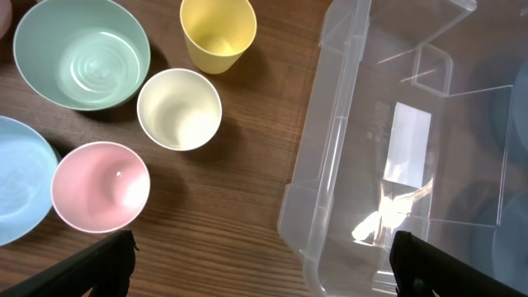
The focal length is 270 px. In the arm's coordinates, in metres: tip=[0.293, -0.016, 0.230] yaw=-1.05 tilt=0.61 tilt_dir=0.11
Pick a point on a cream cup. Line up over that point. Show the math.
Cream cup: at (179, 107)
Where the gripper would land: (211, 195)
Offset right in the image ≈ -0.041 m
Offset up in the image ≈ 0.107 m
Image right, in the arm's axes = (cos(yaw), sin(yaw)) = (cos(-1.05), sin(-1.05)) = (0.498, -0.867)
Image up, in the arm's axes = (-sin(yaw), cos(yaw)) = (0.867, 0.498)
Move = offset right · image right + offset up · image up = -0.041 · (0.498, -0.867) + 0.107 · (0.867, 0.498) = (0.072, 0.089) m
Goal = tip + move = (0.293, -0.016) + (0.072, 0.089) = (0.365, 0.073) m
Length of the move = √(0.072² + 0.089²) = 0.114 m
Already lined up (within 0.02 m)? 0.114 ≥ 0.02, so no
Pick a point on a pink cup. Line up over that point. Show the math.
Pink cup: at (101, 186)
Where the gripper would land: (211, 195)
Offset right in the image ≈ -0.120 m
Offset up in the image ≈ 0.011 m
Image right, in the arm's axes = (cos(yaw), sin(yaw)) = (cos(-1.05), sin(-1.05)) = (0.498, -0.867)
Image up, in the arm's axes = (-sin(yaw), cos(yaw)) = (0.867, 0.498)
Move = offset right · image right + offset up · image up = -0.120 · (0.498, -0.867) + 0.011 · (0.867, 0.498) = (-0.050, 0.110) m
Goal = tip + move = (0.293, -0.016) + (-0.050, 0.110) = (0.243, 0.094) m
Length of the move = √((-0.050)² + 0.110²) = 0.121 m
Already lined up (within 0.02 m)? 0.121 ≥ 0.02, so no
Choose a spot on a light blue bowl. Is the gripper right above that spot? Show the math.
Light blue bowl: at (12, 194)
Where the gripper would land: (211, 195)
Offset right in the image ≈ -0.205 m
Offset up in the image ≈ 0.004 m
Image right, in the arm's axes = (cos(yaw), sin(yaw)) = (cos(-1.05), sin(-1.05)) = (0.498, -0.867)
Image up, in the arm's axes = (-sin(yaw), cos(yaw)) = (0.867, 0.498)
Move = offset right · image right + offset up · image up = -0.205 · (0.498, -0.867) + 0.004 · (0.867, 0.498) = (-0.099, 0.180) m
Goal = tip + move = (0.293, -0.016) + (-0.099, 0.180) = (0.194, 0.164) m
Length of the move = √((-0.099)² + 0.180²) = 0.205 m
Lined up (within 0.02 m)? 0.205 ≥ 0.02, so no
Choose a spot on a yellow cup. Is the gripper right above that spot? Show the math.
Yellow cup: at (216, 33)
Where the gripper would land: (211, 195)
Offset right in the image ≈ 0.000 m
Offset up in the image ≈ 0.205 m
Image right, in the arm's axes = (cos(yaw), sin(yaw)) = (cos(-1.05), sin(-1.05)) = (0.498, -0.867)
Image up, in the arm's axes = (-sin(yaw), cos(yaw)) = (0.867, 0.498)
Move = offset right · image right + offset up · image up = 0.000 · (0.498, -0.867) + 0.205 · (0.867, 0.498) = (0.178, 0.102) m
Goal = tip + move = (0.293, -0.016) + (0.178, 0.102) = (0.471, 0.086) m
Length of the move = √(0.178² + 0.102²) = 0.205 m
Lined up (within 0.02 m)? 0.205 ≥ 0.02, so no
